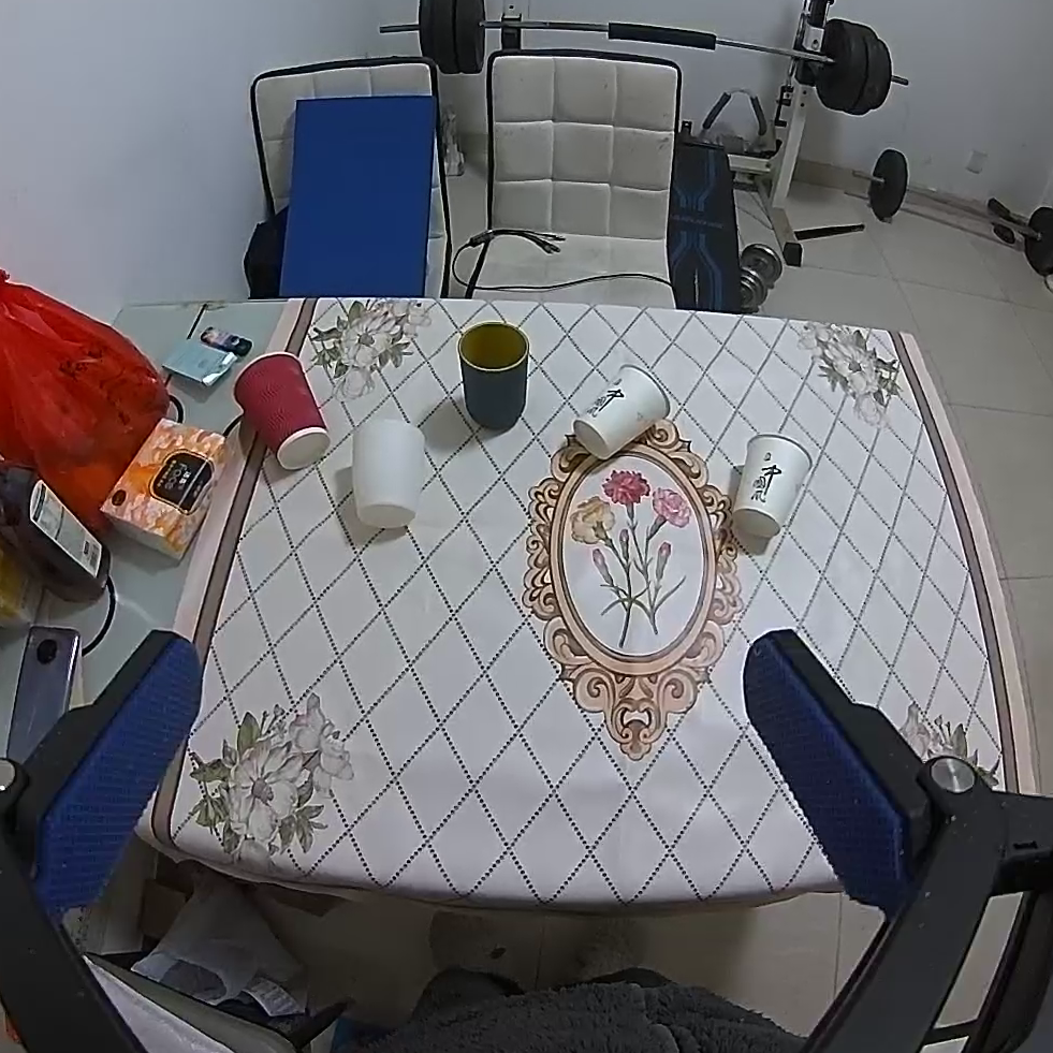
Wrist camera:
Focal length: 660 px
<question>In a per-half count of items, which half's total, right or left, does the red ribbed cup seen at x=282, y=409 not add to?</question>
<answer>Right</answer>
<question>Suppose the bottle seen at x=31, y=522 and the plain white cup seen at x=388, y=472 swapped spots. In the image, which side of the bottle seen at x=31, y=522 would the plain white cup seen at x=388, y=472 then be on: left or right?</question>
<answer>Left</answer>
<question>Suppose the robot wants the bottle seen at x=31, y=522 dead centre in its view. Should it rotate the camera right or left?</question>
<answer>Left</answer>
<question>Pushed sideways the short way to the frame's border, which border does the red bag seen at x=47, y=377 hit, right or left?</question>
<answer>Left</answer>
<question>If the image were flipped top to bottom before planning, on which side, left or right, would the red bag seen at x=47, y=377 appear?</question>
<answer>Left</answer>
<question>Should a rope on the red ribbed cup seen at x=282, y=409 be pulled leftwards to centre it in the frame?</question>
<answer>No</answer>
